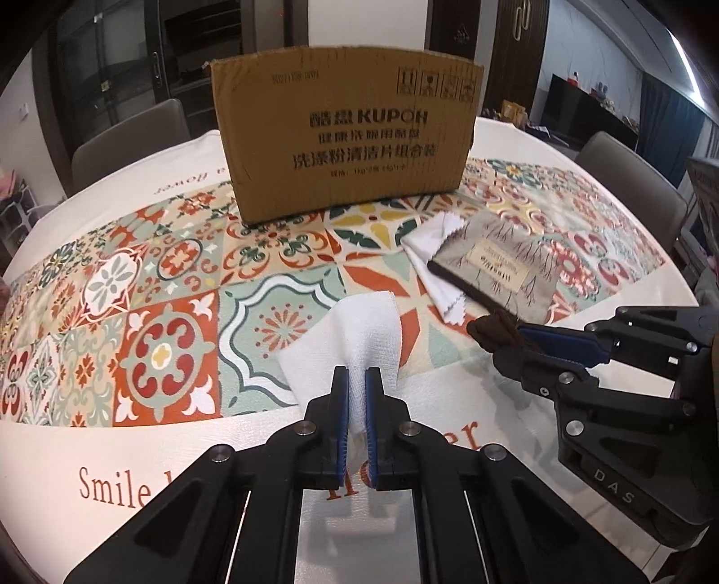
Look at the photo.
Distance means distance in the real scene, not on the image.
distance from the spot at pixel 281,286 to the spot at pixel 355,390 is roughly 10.0 cm
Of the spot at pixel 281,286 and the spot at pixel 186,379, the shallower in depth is the spot at pixel 186,379.
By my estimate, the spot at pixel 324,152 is 19.7 cm from the camera.
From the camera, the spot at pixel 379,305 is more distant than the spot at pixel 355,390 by 2.8 cm.
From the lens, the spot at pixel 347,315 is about 14.7 cm away.
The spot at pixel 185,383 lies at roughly 14.4 cm from the camera.
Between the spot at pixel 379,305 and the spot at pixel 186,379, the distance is 12.9 cm.
